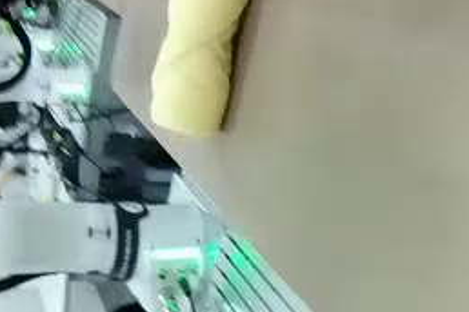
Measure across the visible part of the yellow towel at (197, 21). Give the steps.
Physical span: about 7.0 cm
Edges: (168, 15), (236, 29)
Span in the image = sqrt((236 - 168)^2 + (29 - 15)^2) = 69 px
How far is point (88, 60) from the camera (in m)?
2.048
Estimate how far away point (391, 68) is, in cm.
45.0
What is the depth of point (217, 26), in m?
0.620
